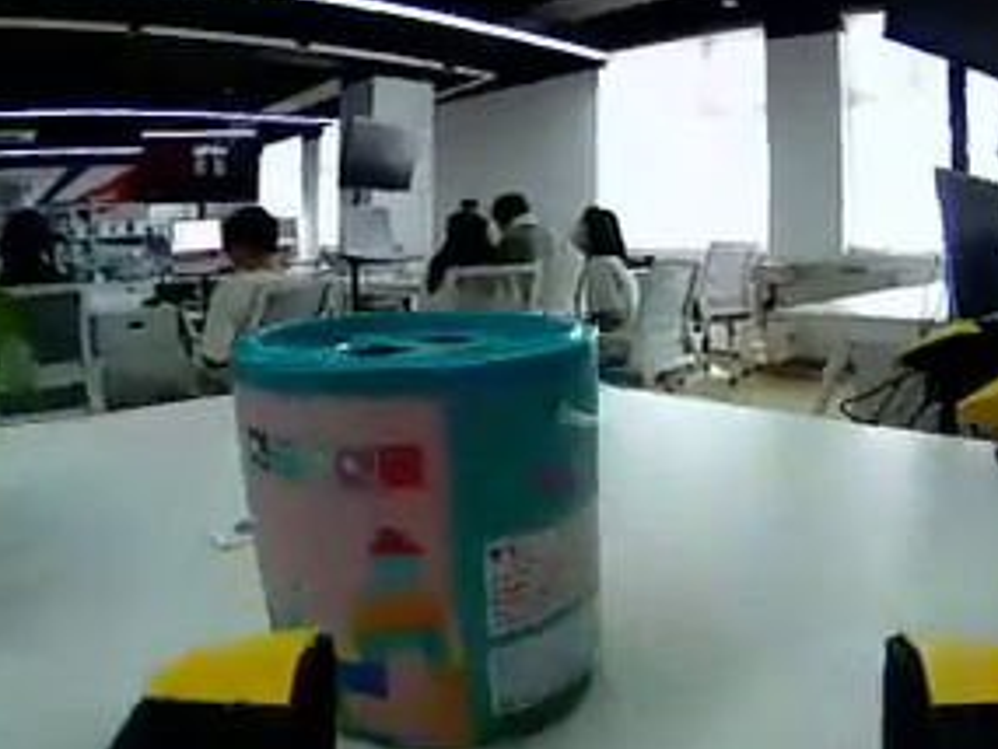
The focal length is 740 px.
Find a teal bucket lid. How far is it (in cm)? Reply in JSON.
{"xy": [313, 365], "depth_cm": 29.9}
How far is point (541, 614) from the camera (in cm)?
33.8
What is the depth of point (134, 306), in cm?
263.6
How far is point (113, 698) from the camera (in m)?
0.319
